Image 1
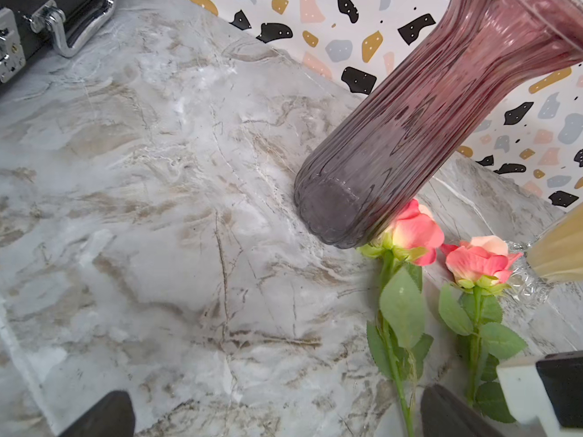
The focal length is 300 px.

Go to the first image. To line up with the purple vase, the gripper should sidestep right.
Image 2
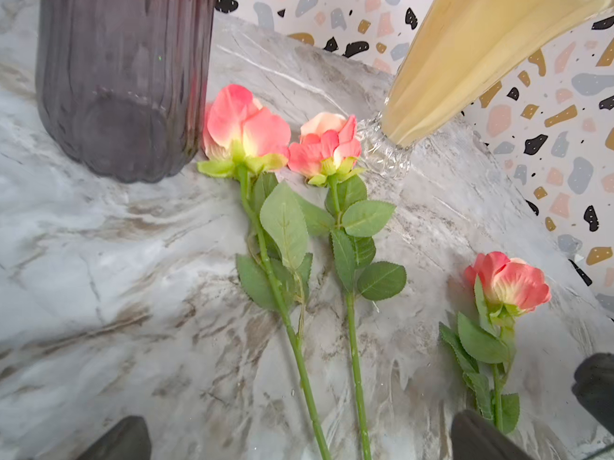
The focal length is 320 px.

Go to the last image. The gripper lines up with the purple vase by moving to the left.
